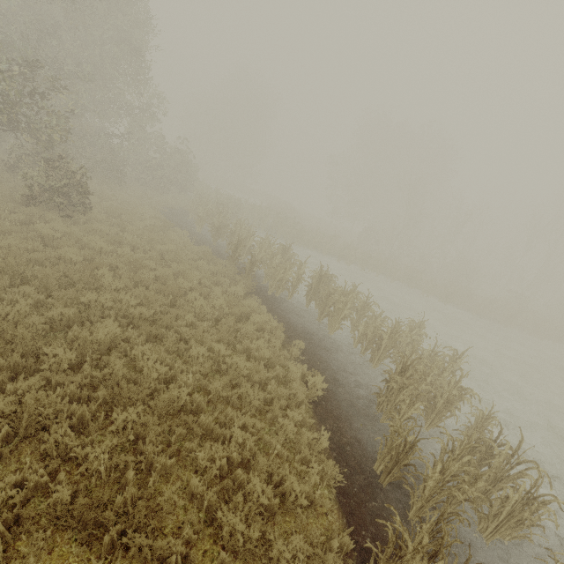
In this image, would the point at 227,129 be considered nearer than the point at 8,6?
No

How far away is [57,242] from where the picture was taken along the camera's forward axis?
9195 mm

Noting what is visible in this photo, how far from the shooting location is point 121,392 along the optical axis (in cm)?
486

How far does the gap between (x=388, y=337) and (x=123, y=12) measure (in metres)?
21.2

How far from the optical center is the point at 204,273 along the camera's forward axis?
35.1ft

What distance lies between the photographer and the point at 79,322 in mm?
6762

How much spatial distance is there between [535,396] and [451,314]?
933 centimetres

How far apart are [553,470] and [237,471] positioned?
9.90m

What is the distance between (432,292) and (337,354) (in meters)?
17.8

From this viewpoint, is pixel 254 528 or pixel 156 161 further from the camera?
pixel 156 161

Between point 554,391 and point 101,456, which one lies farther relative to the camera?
point 554,391

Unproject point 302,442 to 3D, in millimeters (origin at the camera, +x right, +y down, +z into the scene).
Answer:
(404, 3139, 5504)

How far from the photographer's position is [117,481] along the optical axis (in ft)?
13.5

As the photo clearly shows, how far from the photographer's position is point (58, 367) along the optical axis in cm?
522

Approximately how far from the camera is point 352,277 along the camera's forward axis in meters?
21.6

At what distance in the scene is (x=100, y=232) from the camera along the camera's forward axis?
11336 millimetres

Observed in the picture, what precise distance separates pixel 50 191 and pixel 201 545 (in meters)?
13.1

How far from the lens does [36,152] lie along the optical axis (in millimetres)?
13492

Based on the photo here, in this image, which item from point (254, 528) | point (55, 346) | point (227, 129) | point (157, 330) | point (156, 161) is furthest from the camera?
point (227, 129)

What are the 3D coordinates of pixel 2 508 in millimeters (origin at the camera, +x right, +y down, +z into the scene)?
(-3407, 2763, 3434)

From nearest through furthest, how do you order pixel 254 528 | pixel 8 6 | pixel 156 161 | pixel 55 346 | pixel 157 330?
1. pixel 254 528
2. pixel 55 346
3. pixel 157 330
4. pixel 8 6
5. pixel 156 161
